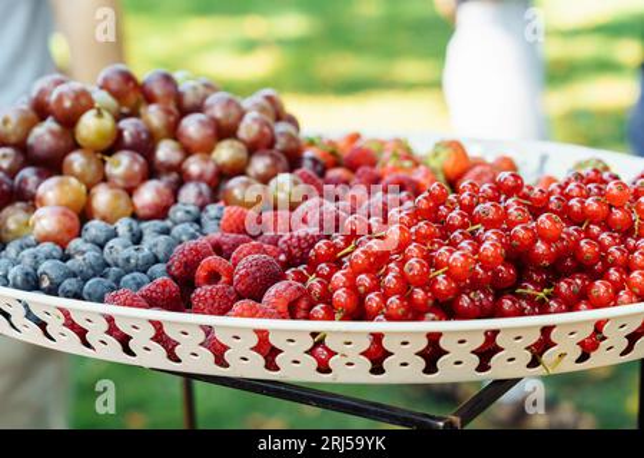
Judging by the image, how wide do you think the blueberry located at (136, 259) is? Roughly 15 millimetres
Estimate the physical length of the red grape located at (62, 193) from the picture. Roughly 24 millimetres
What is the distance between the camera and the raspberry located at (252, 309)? Roughly 552 millimetres
